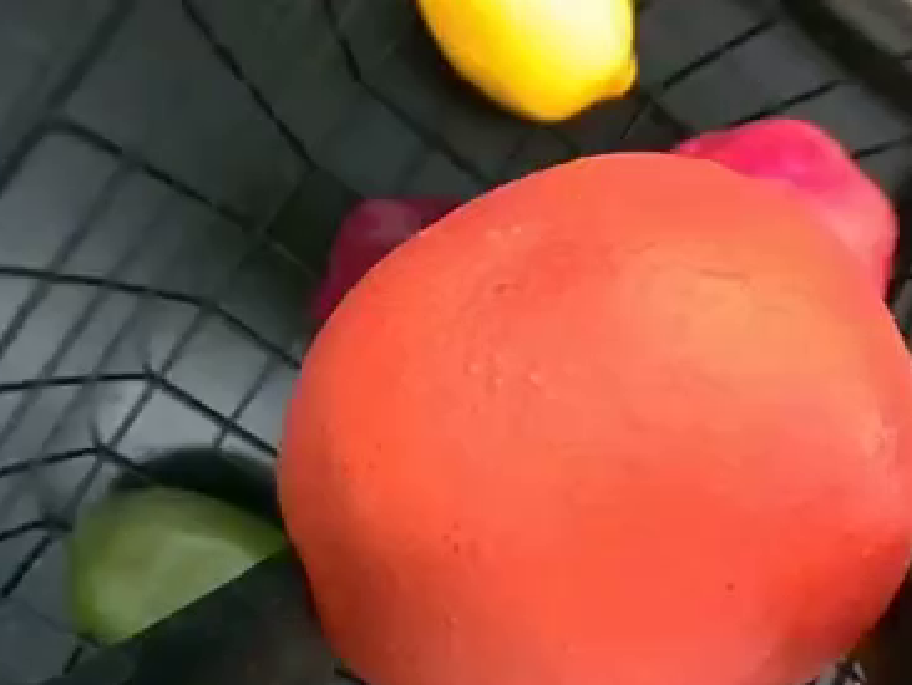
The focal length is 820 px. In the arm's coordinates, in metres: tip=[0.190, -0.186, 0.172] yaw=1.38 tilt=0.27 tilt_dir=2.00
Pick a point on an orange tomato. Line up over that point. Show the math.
Orange tomato: at (606, 459)
Where the gripper would land: (617, 585)
Gap right in the picture ≈ -0.010 m
Gap up in the picture ≈ 0.024 m
Picture right, in the arm's axes = (cos(yaw), sin(yaw)) = (cos(1.38), sin(1.38)) = (0.190, 0.982)
Picture up, in the arm's axes = (-sin(yaw), cos(yaw)) = (-0.982, 0.190)
Move = gap right × picture right + gap up × picture up = -0.010 × (0.190, 0.982) + 0.024 × (-0.982, 0.190) = (-0.025, -0.005) m
New position = tip + move = (0.190, -0.186) + (-0.025, -0.005) = (0.165, -0.191) m
Distance to move = √((-0.025)² + (-0.005)²) = 0.025 m
Already lined up (within 0.02 m)? 0.025 ≥ 0.02, so no
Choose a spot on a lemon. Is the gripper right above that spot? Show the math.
Lemon: at (529, 51)
Where the gripper would land: (617, 585)
Gap right in the picture ≈ 0.018 m (measured in the arm's xy plane; from this camera angle, the point appears left of the landing spot)
Gap up in the picture ≈ 0.103 m
Picture right, in the arm's axes = (cos(yaw), sin(yaw)) = (cos(1.38), sin(1.38)) = (0.190, 0.982)
Picture up, in the arm's axes = (-sin(yaw), cos(yaw)) = (-0.982, 0.190)
Move = gap right × picture right + gap up × picture up = 0.018 × (0.190, 0.982) + 0.103 × (-0.982, 0.190) = (-0.098, 0.037) m
New position = tip + move = (0.190, -0.186) + (-0.098, 0.037) = (0.092, -0.149) m
Distance to move = √((-0.098)² + 0.037²) = 0.105 m
Lined up (within 0.02 m)? 0.105 ≥ 0.02, so no
